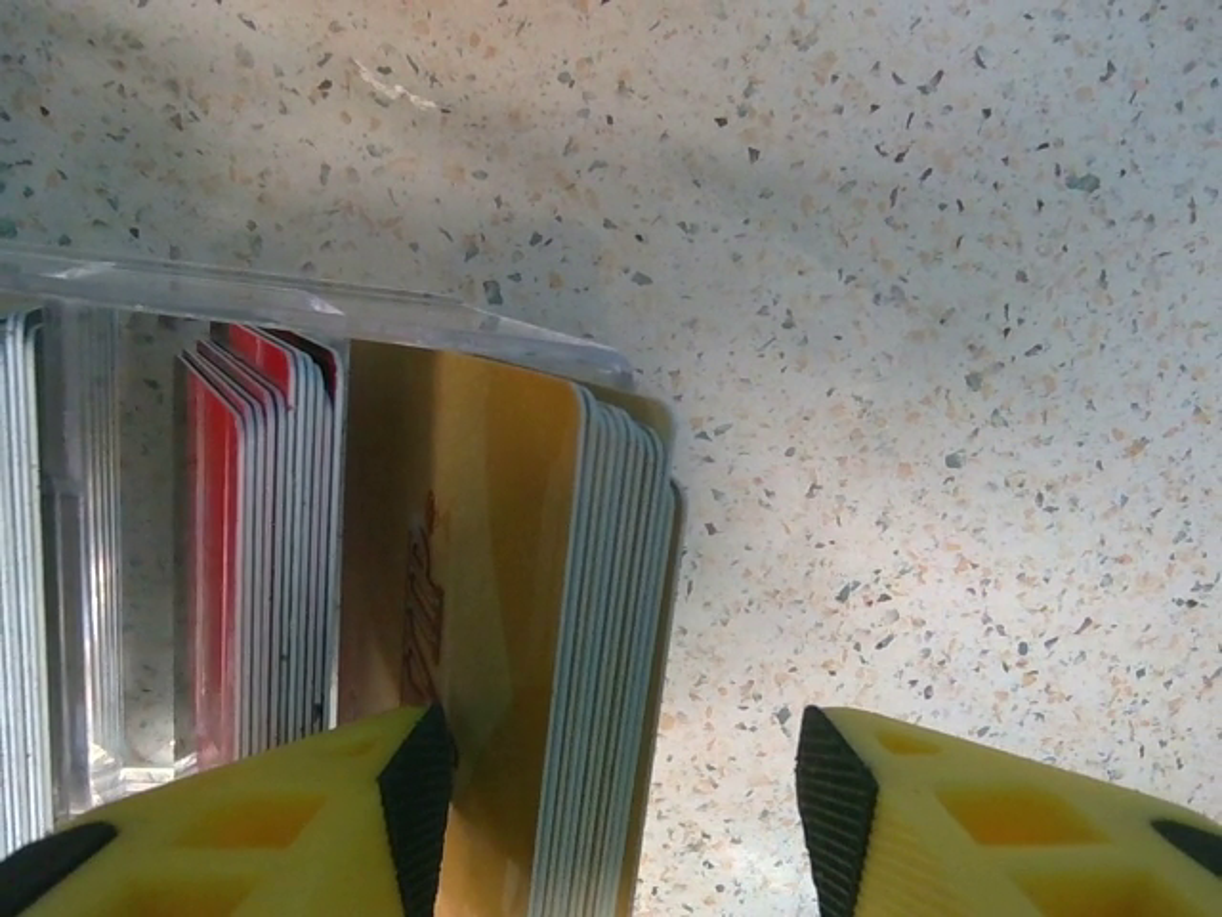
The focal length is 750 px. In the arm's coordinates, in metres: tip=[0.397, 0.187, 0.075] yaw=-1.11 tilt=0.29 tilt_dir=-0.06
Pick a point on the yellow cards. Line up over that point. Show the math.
Yellow cards: at (478, 574)
Where the gripper would land: (624, 744)
Gap right in the picture ≈ -0.018 m
Gap up in the picture ≈ 0.022 m
Picture right, in the arm's axes = (cos(yaw), sin(yaw)) = (cos(-1.11), sin(-1.11)) = (0.445, -0.896)
Picture up, in the arm's axes = (-sin(yaw), cos(yaw)) = (0.896, 0.445)
Move = gap right · picture right + gap up · picture up = -0.018 · (0.445, -0.896) + 0.022 · (0.896, 0.445) = (0.012, 0.026) m
Goal = tip + move = (0.397, 0.187) + (0.012, 0.026) = (0.409, 0.213) m
Length of the move = √(0.012² + 0.026²) = 0.029 m
Already lined up (within 0.02 m)? 0.029 ≥ 0.02, so no
